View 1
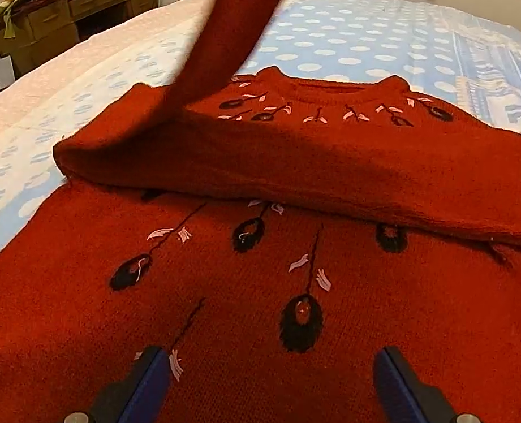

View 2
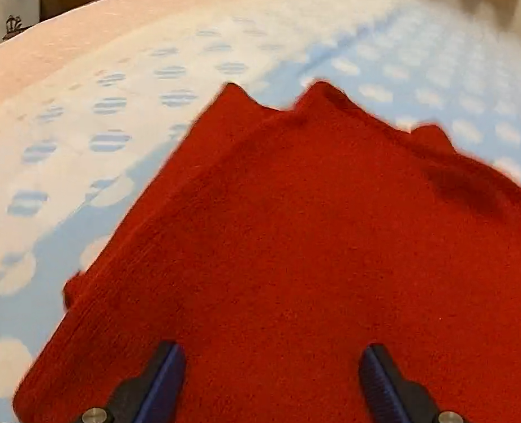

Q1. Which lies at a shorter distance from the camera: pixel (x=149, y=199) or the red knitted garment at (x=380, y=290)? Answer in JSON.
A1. {"estimate": "red knitted garment at (x=380, y=290)"}

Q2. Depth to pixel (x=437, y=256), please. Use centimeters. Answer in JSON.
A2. {"estimate_cm": 14.9}

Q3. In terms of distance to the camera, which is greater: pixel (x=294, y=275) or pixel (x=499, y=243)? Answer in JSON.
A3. {"estimate": "pixel (x=499, y=243)"}

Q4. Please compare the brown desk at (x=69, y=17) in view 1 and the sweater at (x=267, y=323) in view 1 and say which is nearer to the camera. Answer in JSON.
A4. {"estimate": "sweater"}

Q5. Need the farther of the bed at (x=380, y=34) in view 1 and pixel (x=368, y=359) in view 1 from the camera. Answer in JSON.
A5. {"estimate": "bed at (x=380, y=34) in view 1"}

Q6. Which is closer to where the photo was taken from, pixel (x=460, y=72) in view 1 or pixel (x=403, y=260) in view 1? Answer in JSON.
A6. {"estimate": "pixel (x=403, y=260) in view 1"}

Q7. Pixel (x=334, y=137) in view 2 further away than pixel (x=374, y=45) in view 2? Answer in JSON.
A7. {"estimate": false}

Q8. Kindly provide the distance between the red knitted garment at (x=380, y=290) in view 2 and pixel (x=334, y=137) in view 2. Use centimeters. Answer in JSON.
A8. {"estimate_cm": 11.0}

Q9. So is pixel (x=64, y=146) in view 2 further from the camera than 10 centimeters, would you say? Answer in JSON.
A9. {"estimate": true}

